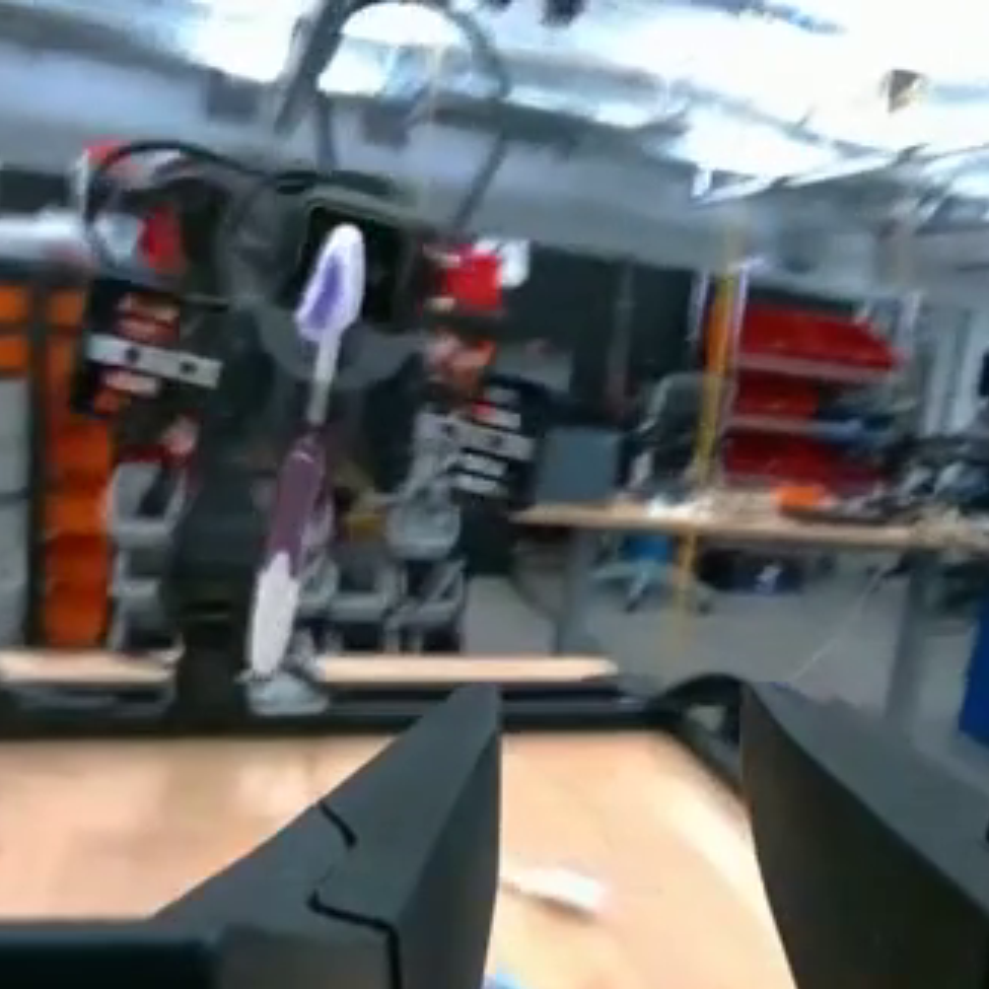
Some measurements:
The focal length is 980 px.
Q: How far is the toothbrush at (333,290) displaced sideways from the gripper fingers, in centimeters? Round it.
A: 9 centimeters left, roughly.
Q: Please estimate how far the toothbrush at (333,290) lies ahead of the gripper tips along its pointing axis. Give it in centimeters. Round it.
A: Approximately 31 centimeters.
